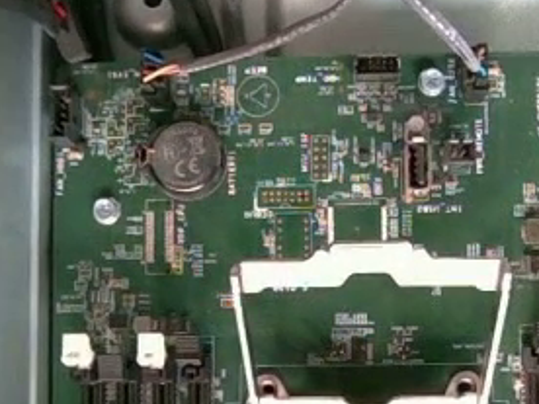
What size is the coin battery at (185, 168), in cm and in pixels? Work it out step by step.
True size ≈ 2.2 cm
Edge pixels: (185, 120), (185, 198)
Apparent size = 198 - 120 = 78 px
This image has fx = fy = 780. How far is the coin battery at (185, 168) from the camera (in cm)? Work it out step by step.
Distance from the camera = focal length · true size / apparent size = 780 · 2.2 / 78 = 22.0 cm
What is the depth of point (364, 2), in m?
0.24
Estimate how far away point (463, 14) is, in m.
0.24
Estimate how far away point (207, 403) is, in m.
0.22
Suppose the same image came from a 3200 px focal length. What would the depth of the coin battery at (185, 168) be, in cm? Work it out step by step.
Distance from the camera = focal length · true size / apparent size = 3200 · 2.2 / 78 = 90.3 cm
